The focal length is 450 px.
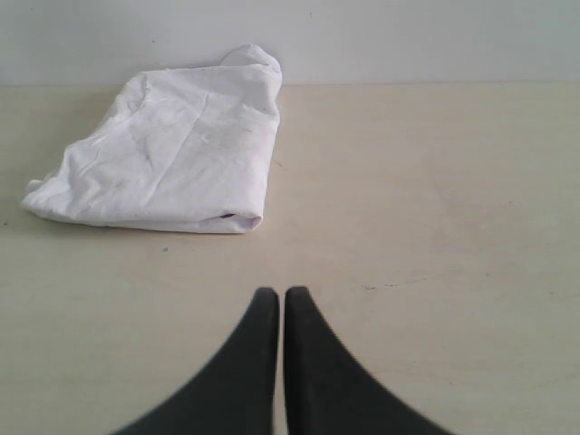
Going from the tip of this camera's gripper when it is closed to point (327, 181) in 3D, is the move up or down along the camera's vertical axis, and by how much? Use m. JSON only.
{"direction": "up", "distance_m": 0.050}

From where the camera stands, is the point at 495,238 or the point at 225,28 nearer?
the point at 495,238

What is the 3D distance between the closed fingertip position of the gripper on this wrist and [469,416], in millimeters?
206

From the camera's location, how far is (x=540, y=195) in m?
0.43

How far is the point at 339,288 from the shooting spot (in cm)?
34.5

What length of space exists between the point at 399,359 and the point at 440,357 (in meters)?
0.03

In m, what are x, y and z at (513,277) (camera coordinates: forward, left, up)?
(0.348, -0.174, -0.061)

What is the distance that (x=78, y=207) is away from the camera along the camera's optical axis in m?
0.40

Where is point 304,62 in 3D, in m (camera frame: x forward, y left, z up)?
(0.633, -0.022, 0.192)

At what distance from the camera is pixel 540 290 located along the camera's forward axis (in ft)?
1.11

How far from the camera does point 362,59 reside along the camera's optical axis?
622mm

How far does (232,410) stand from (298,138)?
47.9 centimetres

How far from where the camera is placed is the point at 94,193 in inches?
16.07

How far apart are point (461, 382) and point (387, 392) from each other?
0.25 m

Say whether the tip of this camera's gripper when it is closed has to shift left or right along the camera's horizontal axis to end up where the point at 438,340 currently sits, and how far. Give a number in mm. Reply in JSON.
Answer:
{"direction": "right", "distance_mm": 103}

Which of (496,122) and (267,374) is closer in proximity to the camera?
(267,374)

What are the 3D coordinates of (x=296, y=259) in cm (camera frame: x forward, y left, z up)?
(37.1, -0.7, -5.1)

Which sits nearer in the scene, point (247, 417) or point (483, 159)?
point (247, 417)

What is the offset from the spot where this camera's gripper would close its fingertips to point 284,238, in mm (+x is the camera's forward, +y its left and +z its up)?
(272, 3, -3)

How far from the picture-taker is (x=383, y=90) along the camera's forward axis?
63.3 centimetres

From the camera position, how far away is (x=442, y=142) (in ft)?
1.68

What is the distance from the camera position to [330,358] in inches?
3.22

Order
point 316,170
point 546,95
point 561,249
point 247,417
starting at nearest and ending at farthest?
1. point 247,417
2. point 561,249
3. point 316,170
4. point 546,95

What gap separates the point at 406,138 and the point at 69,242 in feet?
1.22

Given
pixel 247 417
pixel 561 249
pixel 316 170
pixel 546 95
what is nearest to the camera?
pixel 247 417

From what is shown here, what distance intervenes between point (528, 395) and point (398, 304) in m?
0.10

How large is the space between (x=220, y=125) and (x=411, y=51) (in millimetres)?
290
